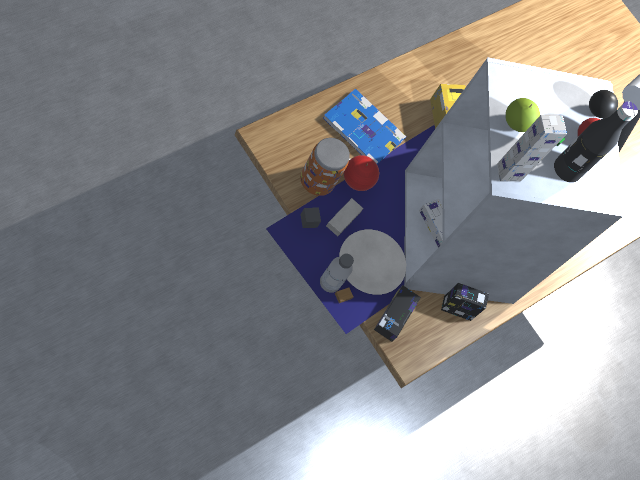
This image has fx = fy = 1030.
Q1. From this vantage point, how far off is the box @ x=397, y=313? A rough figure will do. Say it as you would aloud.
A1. Two hundred thirty centimetres.

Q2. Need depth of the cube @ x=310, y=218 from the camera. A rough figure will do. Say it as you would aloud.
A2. Two hundred thirty-four centimetres.

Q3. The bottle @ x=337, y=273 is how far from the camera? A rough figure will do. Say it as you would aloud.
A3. Two hundred twenty-three centimetres.

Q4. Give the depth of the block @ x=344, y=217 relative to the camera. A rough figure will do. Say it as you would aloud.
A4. Two hundred thirty-eight centimetres.

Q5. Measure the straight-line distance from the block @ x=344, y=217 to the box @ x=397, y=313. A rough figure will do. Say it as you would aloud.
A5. Twenty-six centimetres.

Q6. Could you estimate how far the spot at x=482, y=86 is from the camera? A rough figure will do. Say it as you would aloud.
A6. Two hundred thirteen centimetres.

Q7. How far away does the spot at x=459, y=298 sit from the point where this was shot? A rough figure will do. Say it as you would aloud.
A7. Two hundred thirty centimetres.

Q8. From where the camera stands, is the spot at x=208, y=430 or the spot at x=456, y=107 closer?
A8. The spot at x=456, y=107.

